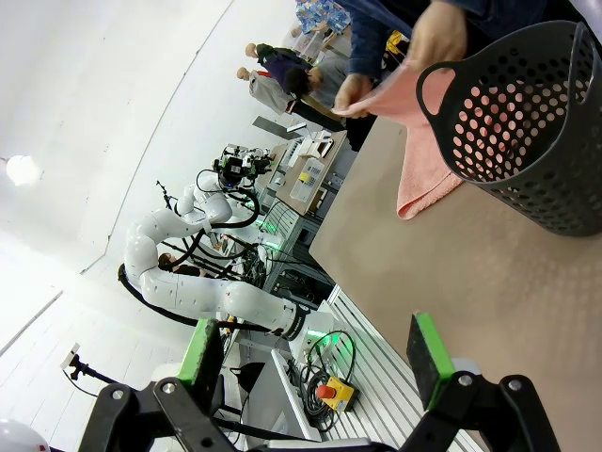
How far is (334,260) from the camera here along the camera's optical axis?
40.88 inches

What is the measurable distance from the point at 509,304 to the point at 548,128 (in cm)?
28.4

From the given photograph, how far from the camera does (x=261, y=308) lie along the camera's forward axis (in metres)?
1.039

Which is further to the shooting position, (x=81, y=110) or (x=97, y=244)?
(x=97, y=244)

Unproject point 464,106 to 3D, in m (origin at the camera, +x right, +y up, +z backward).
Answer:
(0.229, 0.177, -0.421)

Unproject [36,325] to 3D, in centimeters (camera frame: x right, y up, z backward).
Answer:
(-210.7, -73.6, -203.5)

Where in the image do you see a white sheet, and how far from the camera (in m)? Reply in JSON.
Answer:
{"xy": [307, 175], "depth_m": 2.147}

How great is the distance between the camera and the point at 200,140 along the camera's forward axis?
3646 mm

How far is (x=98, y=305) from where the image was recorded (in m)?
2.826

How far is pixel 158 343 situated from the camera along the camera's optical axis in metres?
2.745

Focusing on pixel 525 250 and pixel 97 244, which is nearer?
pixel 525 250

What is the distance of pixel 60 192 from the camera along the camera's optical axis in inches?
132.67

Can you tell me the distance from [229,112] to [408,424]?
11.892 feet

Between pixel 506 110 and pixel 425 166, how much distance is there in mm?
373

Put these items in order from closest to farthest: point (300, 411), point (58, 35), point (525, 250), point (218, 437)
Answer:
1. point (218, 437)
2. point (525, 250)
3. point (300, 411)
4. point (58, 35)

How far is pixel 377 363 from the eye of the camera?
85.3cm

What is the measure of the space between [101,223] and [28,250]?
0.995 meters

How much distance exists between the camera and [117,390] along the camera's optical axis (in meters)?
0.093
